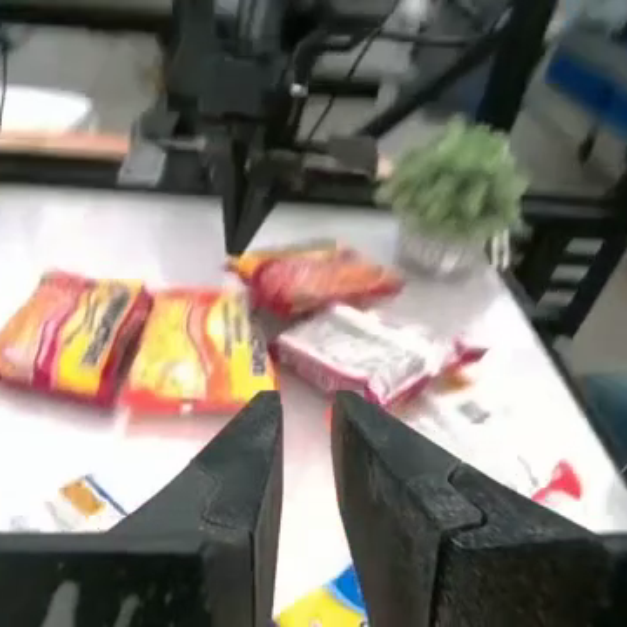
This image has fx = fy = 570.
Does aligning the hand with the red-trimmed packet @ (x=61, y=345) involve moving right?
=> Nope
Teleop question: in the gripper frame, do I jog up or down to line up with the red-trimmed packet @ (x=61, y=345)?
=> Down
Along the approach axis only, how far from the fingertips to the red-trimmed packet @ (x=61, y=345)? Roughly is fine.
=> 29 cm
